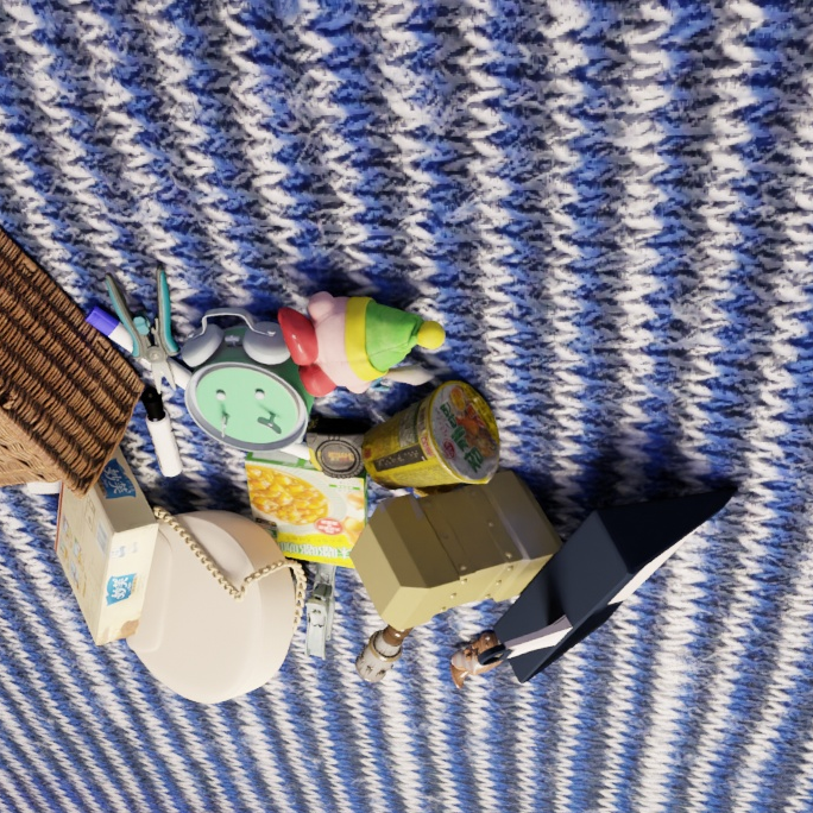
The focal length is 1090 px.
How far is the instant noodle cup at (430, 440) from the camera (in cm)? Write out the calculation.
Edge pixels: (362, 443), (499, 443)
Physical span: about 13.3 cm
Span in pixels = 499 - 362 = 137 px
Distance = focal length * physical span / span in pixels = 1090 * 13.3 / 137 = 105.8 cm
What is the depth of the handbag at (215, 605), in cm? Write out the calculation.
Edge pixels: (215, 511), (215, 703)
Physical span: about 22.0 cm
Span in pixels = 703 - 511 = 192 px
Distance = focal length * physical span / span in pixels = 1090 * 22.0 / 192 = 124.9 cm
